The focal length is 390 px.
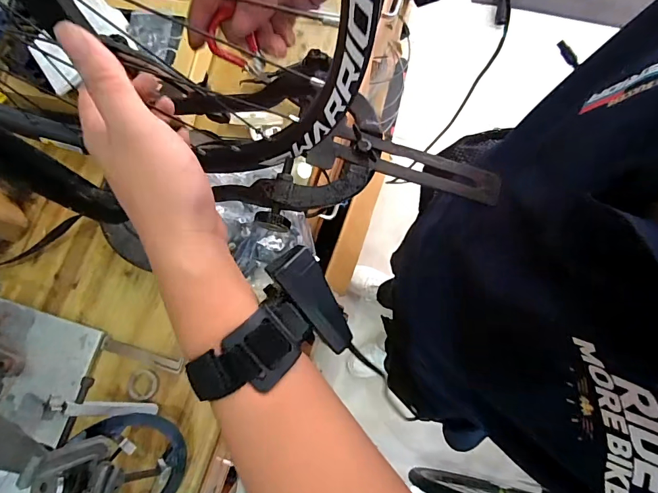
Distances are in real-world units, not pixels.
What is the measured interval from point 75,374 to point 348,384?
3.142 ft

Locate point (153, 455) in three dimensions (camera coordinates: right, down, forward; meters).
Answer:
(-0.270, 0.322, 0.608)

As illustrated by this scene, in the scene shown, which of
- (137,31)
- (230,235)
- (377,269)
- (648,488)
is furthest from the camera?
(377,269)

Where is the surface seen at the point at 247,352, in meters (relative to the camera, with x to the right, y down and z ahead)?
(-0.042, 0.055, 0.204)

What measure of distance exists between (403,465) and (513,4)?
2.05 meters

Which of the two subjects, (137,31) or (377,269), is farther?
(377,269)

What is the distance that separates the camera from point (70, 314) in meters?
0.66

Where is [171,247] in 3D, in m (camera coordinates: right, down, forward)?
(-0.081, 0.001, 0.203)

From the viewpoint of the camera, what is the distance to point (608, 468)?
18.5cm

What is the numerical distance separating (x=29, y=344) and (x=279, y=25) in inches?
26.25

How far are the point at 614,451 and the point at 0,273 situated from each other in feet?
2.79

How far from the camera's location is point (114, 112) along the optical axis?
0.639ft

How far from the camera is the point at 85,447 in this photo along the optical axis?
1.517ft

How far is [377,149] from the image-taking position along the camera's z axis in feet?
1.04

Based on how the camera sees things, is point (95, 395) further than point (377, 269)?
No

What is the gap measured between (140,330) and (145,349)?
0.03 meters

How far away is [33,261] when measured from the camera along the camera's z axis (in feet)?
2.19

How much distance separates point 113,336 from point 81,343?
0.05 metres

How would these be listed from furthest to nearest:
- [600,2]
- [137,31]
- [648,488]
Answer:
1. [600,2]
2. [137,31]
3. [648,488]

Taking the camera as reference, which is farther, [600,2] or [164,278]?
[600,2]

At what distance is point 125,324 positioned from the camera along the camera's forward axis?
64.9 cm

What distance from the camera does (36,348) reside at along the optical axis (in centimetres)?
64.5

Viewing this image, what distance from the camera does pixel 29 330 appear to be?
0.65 meters
